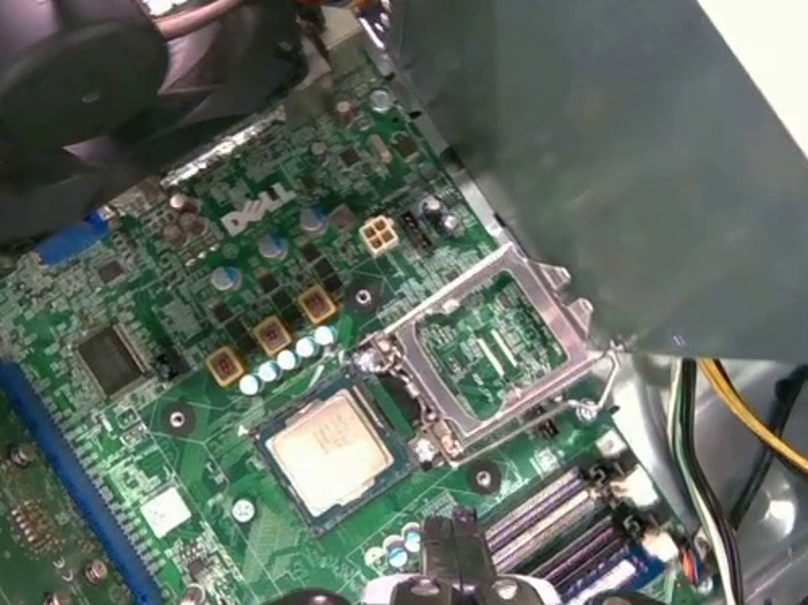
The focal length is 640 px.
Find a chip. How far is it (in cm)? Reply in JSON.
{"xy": [106, 351], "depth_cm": 21.4}
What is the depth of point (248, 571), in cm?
21.3
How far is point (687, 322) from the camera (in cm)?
15.2
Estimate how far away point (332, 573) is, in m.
0.21
